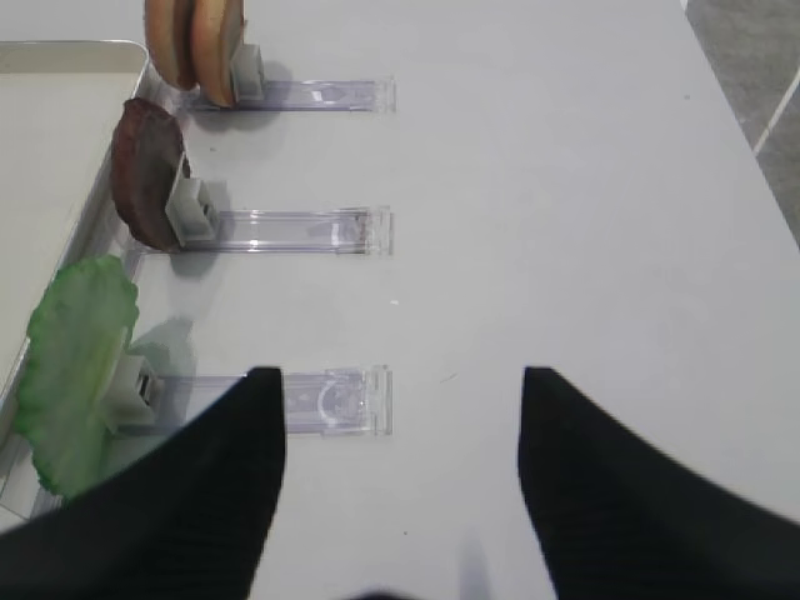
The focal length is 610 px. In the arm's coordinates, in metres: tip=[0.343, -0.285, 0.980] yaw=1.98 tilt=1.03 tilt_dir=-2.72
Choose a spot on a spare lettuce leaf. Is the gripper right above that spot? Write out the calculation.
Spare lettuce leaf: at (74, 368)
Going straight down, the gripper lands at: (408, 593)
Gap right in the image ~ -0.138 m
Gap up in the image ~ 0.072 m
Image right, in the arm's axes = (cos(yaw), sin(yaw)) = (cos(1.98), sin(1.98)) = (-0.398, 0.917)
Image up, in the arm's axes = (-sin(yaw), cos(yaw)) = (-0.917, -0.398)
Move = gap right * image right + gap up * image up = -0.138 * (-0.398, 0.917) + 0.072 * (-0.917, -0.398) = (-0.011, -0.155) m
Goal = tip + move = (0.343, -0.285) + (-0.011, -0.155) = (0.332, -0.440) m
Length of the move = sqrt((-0.011)**2 + (-0.155)**2) = 0.155 m
Lined up (within 0.02 m)? 0.155 >= 0.02, so no
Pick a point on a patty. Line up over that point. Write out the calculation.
Patty: at (144, 173)
Going straight down, the gripper lands at: (408, 593)
Gap right in the image ~ -0.137 m
Gap up in the image ~ 0.186 m
Image right, in the arm's axes = (cos(yaw), sin(yaw)) = (cos(1.98), sin(1.98)) = (-0.398, 0.917)
Image up, in the arm's axes = (-sin(yaw), cos(yaw)) = (-0.917, -0.398)
Move = gap right * image right + gap up * image up = -0.137 * (-0.398, 0.917) + 0.186 * (-0.917, -0.398) = (-0.116, -0.200) m
Goal = tip + move = (0.343, -0.285) + (-0.116, -0.200) = (0.227, -0.485) m
Length of the move = sqrt((-0.116)**2 + (-0.200)**2) = 0.231 m
Lined up already (within 0.02 m)? 0.231 >= 0.02, so no
